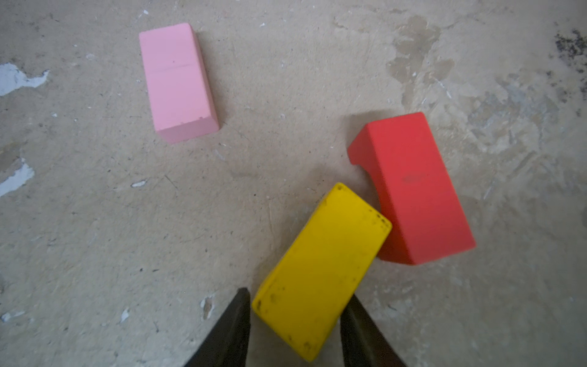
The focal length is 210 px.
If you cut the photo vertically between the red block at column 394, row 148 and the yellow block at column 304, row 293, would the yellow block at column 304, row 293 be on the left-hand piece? Yes.
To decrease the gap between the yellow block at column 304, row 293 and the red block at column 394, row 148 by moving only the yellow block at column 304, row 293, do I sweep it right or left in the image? Right.
